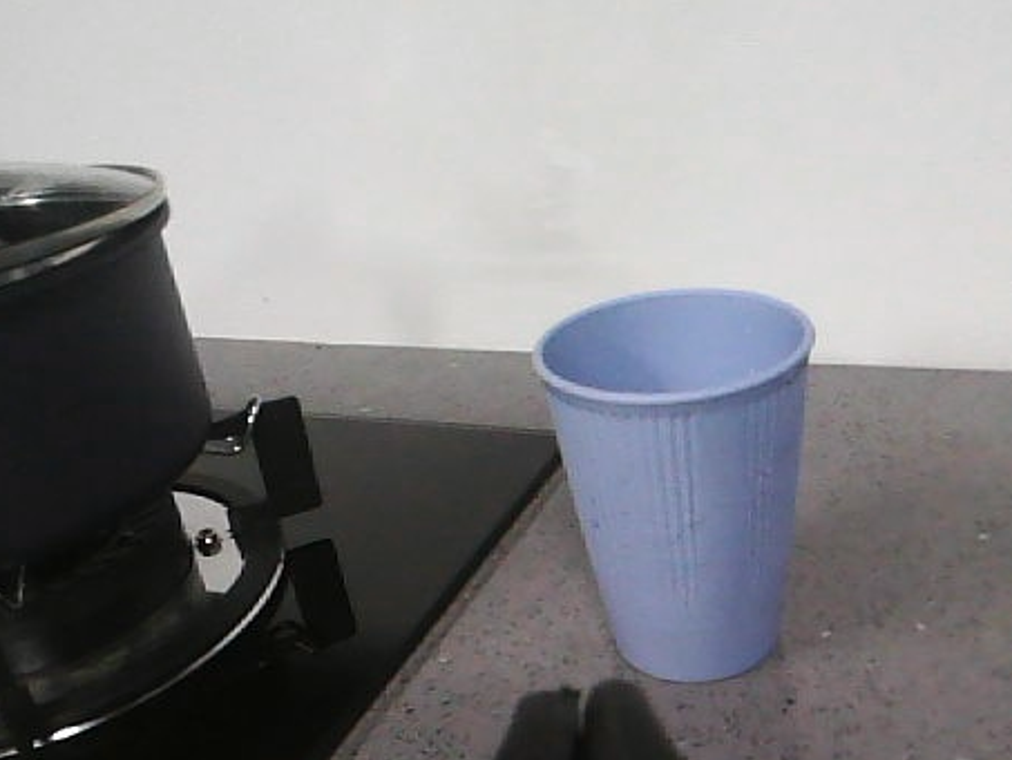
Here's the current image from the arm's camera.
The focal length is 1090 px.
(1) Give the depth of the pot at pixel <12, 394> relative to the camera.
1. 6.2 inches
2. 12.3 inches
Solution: 2
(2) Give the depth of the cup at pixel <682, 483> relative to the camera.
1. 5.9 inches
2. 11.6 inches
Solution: 2
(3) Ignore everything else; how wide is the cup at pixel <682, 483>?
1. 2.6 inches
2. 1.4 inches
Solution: 1
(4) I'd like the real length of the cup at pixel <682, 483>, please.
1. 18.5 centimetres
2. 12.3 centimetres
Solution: 2
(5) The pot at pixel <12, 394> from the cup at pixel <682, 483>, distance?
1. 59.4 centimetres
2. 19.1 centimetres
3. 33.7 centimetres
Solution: 2
